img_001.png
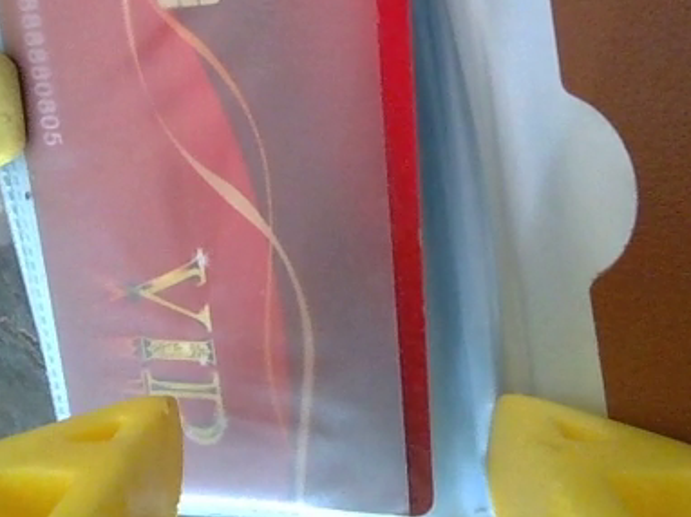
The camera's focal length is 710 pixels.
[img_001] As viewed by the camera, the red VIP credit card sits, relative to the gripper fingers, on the left.
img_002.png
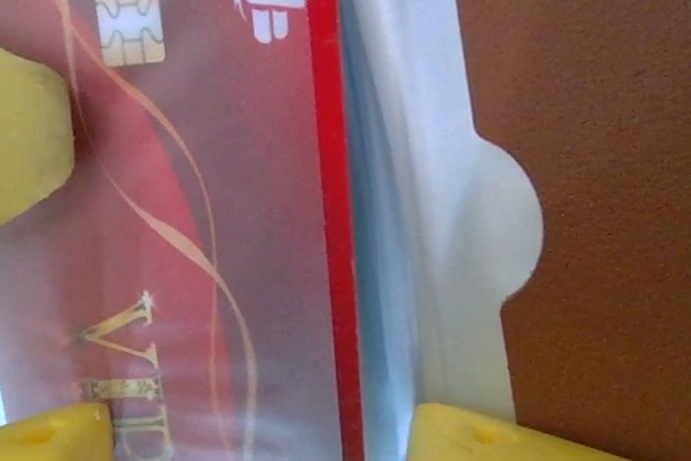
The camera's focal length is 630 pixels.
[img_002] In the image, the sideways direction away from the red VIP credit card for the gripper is right.
